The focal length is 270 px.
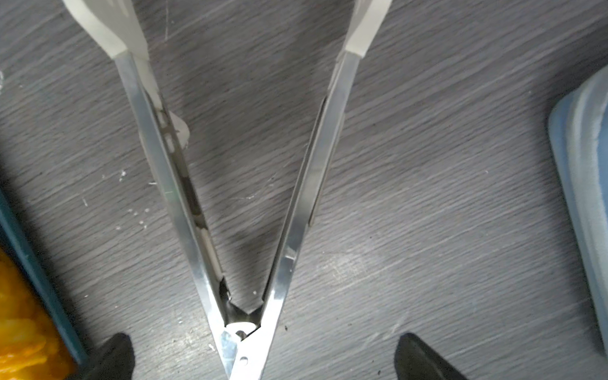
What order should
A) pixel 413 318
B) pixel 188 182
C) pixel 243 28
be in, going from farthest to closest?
pixel 413 318 > pixel 243 28 > pixel 188 182

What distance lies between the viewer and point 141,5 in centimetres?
12.2

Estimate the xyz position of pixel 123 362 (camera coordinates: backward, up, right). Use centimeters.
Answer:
(-7.9, -5.1, -5.7)

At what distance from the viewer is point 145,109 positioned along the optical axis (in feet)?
0.316

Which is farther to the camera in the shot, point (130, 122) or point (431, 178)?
point (431, 178)

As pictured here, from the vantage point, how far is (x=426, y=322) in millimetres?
176

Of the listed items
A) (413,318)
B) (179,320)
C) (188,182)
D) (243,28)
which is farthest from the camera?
(413,318)

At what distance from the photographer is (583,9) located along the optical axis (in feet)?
0.510

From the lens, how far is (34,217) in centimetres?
12.9

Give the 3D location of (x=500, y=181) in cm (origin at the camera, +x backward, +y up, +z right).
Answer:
(-16.6, 0.4, 10.5)

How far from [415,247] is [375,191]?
4.0 cm

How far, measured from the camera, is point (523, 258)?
0.579ft

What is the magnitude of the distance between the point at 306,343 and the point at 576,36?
0.207m

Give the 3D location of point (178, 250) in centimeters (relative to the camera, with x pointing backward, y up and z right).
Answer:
(-14.5, -3.2, -7.1)

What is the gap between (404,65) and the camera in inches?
5.78

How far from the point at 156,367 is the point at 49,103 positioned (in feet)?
0.496

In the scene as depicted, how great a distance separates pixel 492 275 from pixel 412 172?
0.253 feet

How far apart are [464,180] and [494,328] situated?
89 mm

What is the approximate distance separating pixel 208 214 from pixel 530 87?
0.179 meters

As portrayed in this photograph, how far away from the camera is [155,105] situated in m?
0.101

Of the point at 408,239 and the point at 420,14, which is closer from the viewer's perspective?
the point at 420,14

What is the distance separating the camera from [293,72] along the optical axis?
0.139 m
